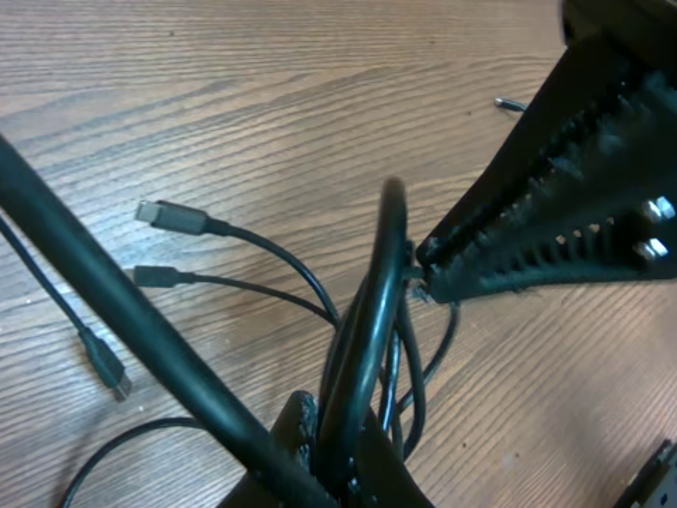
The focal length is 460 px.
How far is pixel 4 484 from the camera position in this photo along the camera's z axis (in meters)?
0.230

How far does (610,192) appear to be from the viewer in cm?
11.0

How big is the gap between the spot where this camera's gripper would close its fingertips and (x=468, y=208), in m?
0.073

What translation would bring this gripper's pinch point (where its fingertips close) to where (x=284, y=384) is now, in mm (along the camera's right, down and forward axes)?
(-36, 56, 222)

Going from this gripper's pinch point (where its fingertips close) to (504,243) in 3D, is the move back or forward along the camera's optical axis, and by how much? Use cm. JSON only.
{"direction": "forward", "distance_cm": 3.4}

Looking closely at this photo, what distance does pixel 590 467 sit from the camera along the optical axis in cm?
45.1

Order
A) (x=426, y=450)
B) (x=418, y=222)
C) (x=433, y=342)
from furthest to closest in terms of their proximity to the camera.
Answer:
(x=418, y=222) > (x=433, y=342) > (x=426, y=450)

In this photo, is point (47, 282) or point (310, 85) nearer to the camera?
point (47, 282)

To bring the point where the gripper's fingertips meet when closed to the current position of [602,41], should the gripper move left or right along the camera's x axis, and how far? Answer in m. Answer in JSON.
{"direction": "right", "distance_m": 0.070}

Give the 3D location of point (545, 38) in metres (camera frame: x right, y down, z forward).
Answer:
(0.283, -0.295, 0.625)

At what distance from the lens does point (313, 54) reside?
0.407 metres

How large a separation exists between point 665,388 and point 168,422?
57.5 centimetres

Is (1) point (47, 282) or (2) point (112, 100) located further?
(2) point (112, 100)

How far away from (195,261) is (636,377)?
514mm

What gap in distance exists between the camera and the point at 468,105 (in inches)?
19.70

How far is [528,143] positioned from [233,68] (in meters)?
0.296

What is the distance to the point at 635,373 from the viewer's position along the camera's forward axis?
1.737 feet

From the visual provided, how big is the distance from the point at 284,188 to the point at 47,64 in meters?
0.174

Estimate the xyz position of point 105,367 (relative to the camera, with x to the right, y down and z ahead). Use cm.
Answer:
(-13.5, 6.6, 26.4)

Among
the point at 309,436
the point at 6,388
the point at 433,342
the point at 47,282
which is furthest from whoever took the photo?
the point at 433,342

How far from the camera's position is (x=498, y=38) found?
565 mm

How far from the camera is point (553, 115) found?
0.401 ft

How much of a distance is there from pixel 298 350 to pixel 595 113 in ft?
0.834

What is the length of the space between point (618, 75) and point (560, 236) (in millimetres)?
45

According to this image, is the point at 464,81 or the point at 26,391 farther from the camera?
the point at 464,81

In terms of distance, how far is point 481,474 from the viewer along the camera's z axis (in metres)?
0.382

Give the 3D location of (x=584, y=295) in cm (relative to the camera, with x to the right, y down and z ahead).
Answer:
(27.8, 4.7, 51.7)
